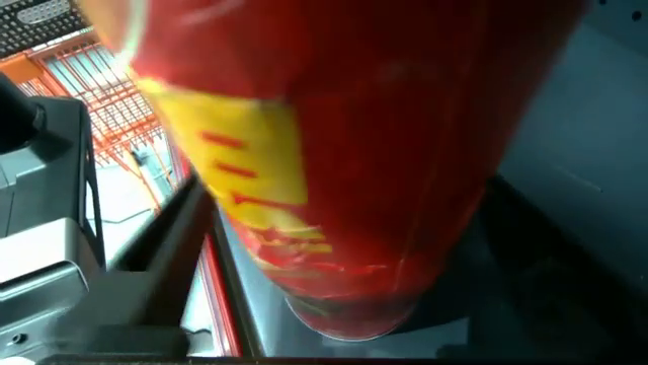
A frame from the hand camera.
How much distance lies between the surface at (76, 284) and the surface at (227, 238), point to point? Answer in cm. -> 22.6 cm
Kindly provide the distance between the surface at (70, 161) and the surface at (126, 273). Answer in cm. -> 39.5 cm
Is the surface at (227, 238) nearer the camera than the surface at (70, 161) is? True or false? -> true
Measure the surface at (134, 225) to the surface at (240, 312), straight line. Answer in cm. -> 119.7 cm
From this vantage point, how far off is the surface at (126, 273)? Answer in cm. -> 7.3 cm
Let me know whether the surface at (487, 282) is farther from the camera than 30 cm. True or false? -> false
Next: the surface at (76, 284) or the surface at (134, 225), which is closer to the camera? -> the surface at (76, 284)
Let me know the depth of the surface at (240, 312). Answer in cm. -> 16.2 cm
